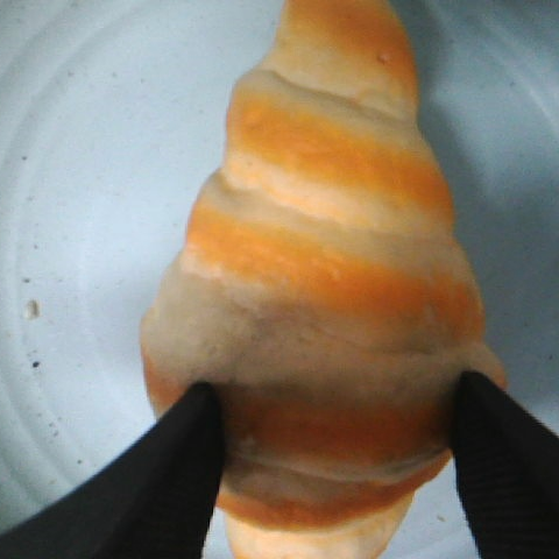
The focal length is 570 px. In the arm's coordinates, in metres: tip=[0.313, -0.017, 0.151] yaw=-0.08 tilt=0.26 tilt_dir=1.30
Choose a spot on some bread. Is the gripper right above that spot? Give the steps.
Bread: pixel (319, 297)
Going straight down, the gripper lands at: (344, 422)
Error right in the image: about -0.004 m
Error up in the image: about 0.027 m
Image right, in the arm's axes = (cos(yaw), sin(yaw)) = (cos(-0.08), sin(-0.08)) = (0.997, -0.080)
Image up, in the arm's axes = (-sin(yaw), cos(yaw)) = (0.080, 0.997)
Move = error right * image right + error up * image up = -0.004 * (0.997, -0.080) + 0.027 * (0.080, 0.997) = (-0.002, 0.027) m
Goal = tip + move = (0.313, -0.017) + (-0.002, 0.027) = (0.311, 0.010) m
Distance to move = sqrt((-0.002)^2 + 0.027^2) = 0.027 m
Lined up (within 0.02 m)? 0.027 >= 0.02, so no
